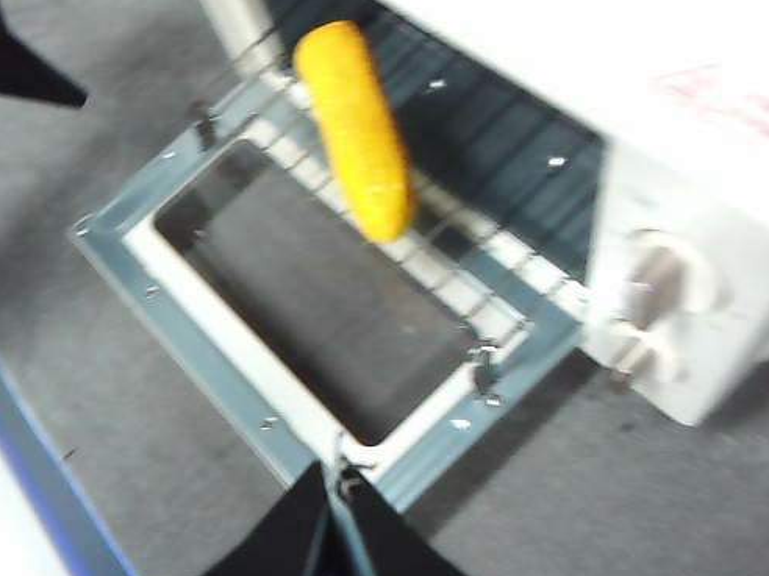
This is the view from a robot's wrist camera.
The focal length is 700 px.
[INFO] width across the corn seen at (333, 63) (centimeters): 3.8
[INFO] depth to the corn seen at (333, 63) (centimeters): 36.6
